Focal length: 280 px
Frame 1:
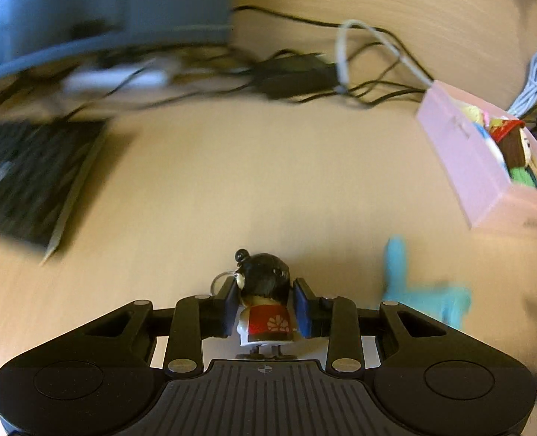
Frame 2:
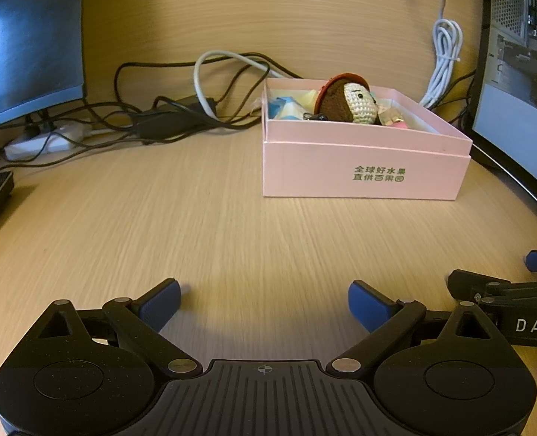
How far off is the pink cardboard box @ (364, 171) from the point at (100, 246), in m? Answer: 0.215
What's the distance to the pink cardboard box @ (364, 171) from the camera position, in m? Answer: 0.217
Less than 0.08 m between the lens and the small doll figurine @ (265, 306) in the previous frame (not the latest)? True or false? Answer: False
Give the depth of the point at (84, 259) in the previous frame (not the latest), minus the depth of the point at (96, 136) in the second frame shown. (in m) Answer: -0.199
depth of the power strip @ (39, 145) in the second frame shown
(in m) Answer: 0.323
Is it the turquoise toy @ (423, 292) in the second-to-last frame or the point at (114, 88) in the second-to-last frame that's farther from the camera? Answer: point at (114, 88) in the second-to-last frame
